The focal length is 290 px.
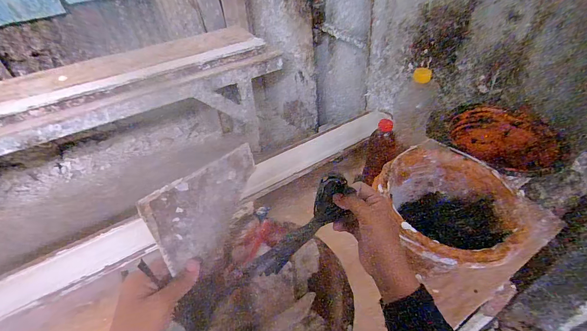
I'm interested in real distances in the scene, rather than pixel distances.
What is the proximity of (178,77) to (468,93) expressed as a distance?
1.242 metres

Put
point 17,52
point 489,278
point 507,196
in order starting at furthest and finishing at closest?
point 17,52 → point 489,278 → point 507,196

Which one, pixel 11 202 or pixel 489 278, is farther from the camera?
pixel 11 202

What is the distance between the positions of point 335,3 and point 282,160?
1188 mm

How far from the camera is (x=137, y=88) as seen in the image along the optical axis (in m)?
1.323

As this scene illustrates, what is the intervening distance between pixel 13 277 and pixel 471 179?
3.210ft

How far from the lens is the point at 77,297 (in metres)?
0.581

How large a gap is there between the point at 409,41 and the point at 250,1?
1682 millimetres

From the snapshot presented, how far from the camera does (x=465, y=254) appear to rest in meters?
0.460

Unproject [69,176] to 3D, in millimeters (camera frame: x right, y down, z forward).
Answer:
(-1695, 83, 2210)

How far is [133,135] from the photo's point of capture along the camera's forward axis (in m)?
2.332

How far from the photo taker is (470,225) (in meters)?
0.608

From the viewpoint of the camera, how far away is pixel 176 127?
7.945ft

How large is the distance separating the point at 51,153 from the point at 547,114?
281.2 centimetres

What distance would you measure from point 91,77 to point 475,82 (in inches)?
73.13

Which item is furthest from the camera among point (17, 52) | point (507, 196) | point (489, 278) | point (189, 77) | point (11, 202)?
point (11, 202)

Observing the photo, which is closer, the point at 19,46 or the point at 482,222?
the point at 482,222

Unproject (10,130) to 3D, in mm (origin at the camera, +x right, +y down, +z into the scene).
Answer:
(-1157, -145, 1190)

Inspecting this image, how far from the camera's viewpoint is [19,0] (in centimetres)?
175.9

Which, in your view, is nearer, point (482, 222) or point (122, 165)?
point (482, 222)

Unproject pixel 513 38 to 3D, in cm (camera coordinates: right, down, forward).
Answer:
(62.6, -36.0, 82.8)

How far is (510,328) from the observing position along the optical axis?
3.839 feet

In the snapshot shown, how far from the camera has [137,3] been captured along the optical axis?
2042 mm
